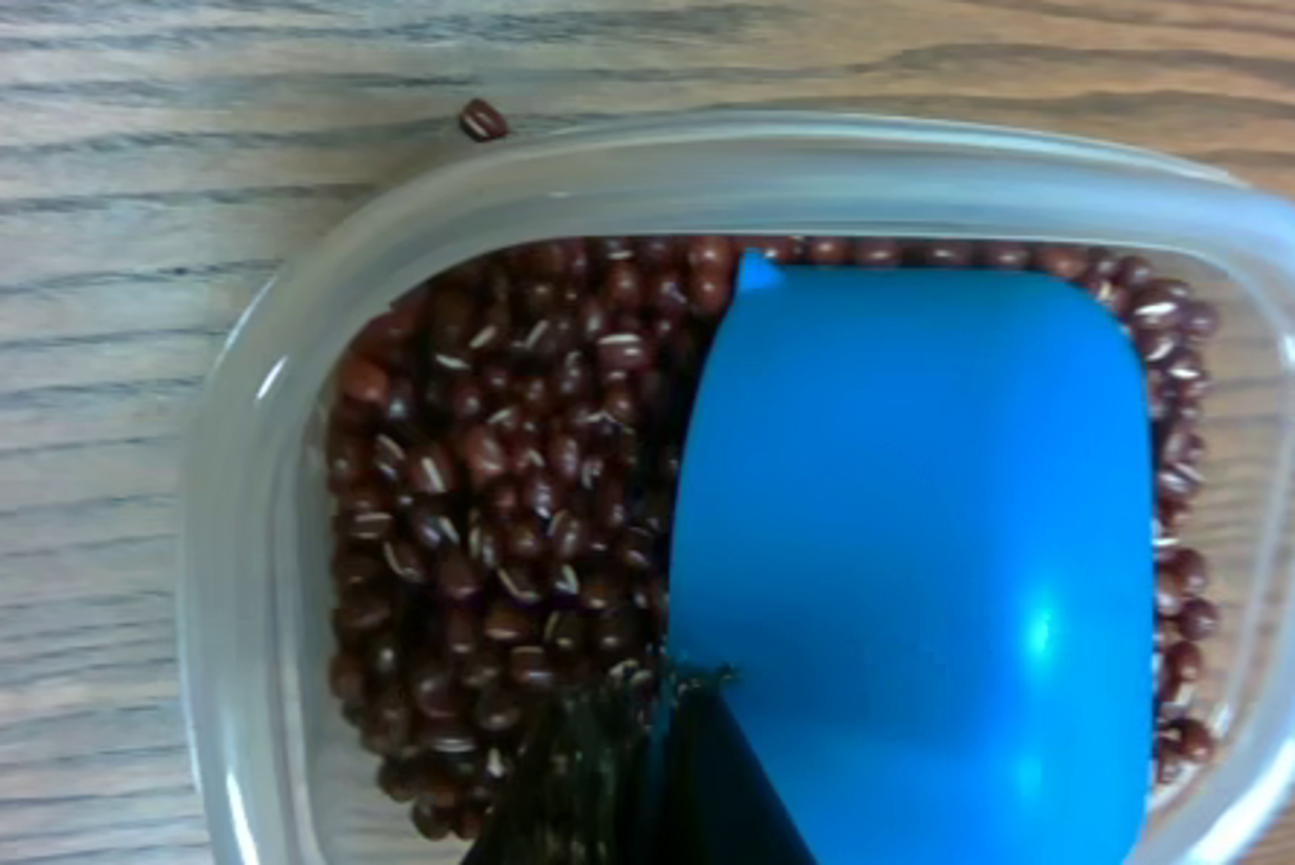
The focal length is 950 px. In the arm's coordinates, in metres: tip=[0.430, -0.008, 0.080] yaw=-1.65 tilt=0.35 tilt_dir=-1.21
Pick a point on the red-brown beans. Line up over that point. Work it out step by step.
Red-brown beans: pixel (493, 563)
Spot straight below the gripper: (574, 560)
Error right in the picture ≈ -0.011 m
Error up in the picture ≈ 0.001 m
Picture right, in the arm's axes = (cos(yaw), sin(yaw)) = (cos(-1.65), sin(-1.65)) = (-0.079, -0.997)
Picture up, in the arm's axes = (-sin(yaw), cos(yaw)) = (0.997, -0.079)
Move = error right · picture right + error up · picture up = -0.011 · (-0.079, -0.997) + 0.001 · (0.997, -0.079) = (0.002, 0.011) m
New position = tip + move = (0.430, -0.008) + (0.002, 0.011) = (0.432, 0.003) m
Length of the move = √(0.002² + 0.011²) = 0.011 m
Already lined up (within 0.02 m)? 0.011 < 0.02, so yes
